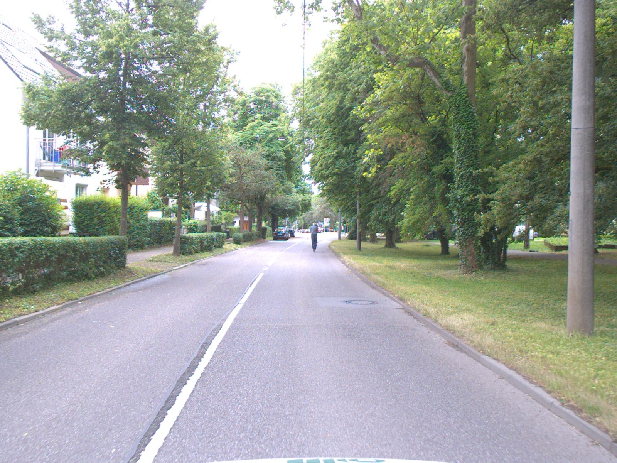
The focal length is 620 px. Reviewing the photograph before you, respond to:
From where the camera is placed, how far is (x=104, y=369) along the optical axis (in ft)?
22.0

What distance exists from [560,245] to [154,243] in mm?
25514

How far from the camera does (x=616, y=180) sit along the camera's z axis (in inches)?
470

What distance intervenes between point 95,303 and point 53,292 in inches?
43.4

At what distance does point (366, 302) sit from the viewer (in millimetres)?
13142

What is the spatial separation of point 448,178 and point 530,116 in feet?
36.7

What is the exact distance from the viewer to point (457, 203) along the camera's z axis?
735 inches

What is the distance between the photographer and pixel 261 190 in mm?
59458

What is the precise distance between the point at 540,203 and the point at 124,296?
30.3 feet

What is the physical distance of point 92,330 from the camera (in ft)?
30.5

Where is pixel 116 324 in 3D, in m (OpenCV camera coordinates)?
(-3.06, 1.41, 9.92)

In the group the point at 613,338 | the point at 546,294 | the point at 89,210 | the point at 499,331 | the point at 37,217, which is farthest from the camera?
the point at 89,210

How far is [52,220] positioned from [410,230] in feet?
40.9

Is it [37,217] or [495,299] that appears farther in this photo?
[37,217]

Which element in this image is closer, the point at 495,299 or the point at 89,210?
the point at 495,299

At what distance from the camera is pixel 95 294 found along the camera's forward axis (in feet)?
45.7

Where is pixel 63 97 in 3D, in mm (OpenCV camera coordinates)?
(-6725, -3510, 17034)

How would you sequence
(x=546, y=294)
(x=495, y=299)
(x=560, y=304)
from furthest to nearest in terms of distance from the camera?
(x=546, y=294), (x=495, y=299), (x=560, y=304)

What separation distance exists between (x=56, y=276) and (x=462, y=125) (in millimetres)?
11827

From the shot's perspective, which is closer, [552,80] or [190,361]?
[190,361]

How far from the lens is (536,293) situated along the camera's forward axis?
46.2ft

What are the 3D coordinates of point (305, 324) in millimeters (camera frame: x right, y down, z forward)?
(-38, 1425, 10043)

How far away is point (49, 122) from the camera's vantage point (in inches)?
688
